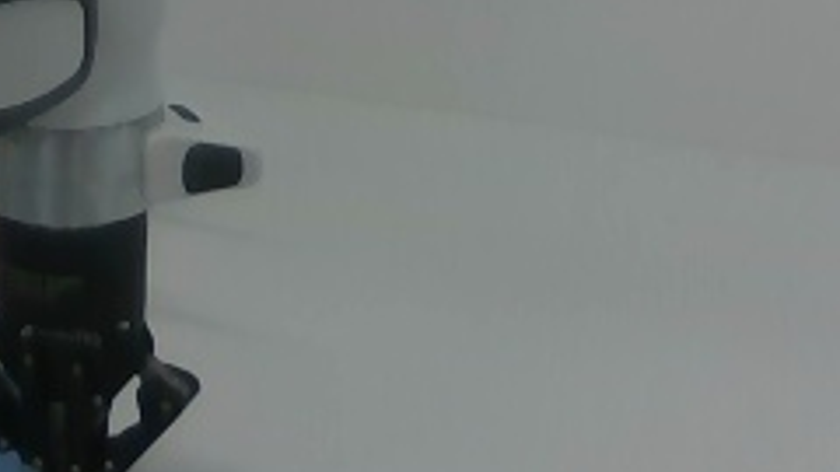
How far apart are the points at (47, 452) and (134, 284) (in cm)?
10.3
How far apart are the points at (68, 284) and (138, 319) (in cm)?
4.7
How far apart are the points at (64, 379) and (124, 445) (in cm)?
4.4
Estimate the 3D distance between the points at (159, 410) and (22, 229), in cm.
10.8
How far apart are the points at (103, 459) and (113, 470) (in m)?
0.007
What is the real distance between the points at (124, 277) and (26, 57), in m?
0.148
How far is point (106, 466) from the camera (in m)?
1.009
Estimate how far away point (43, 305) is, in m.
0.961
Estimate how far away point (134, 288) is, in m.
0.978
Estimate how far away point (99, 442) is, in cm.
102.9
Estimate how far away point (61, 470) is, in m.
1.036
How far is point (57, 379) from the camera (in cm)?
100.4
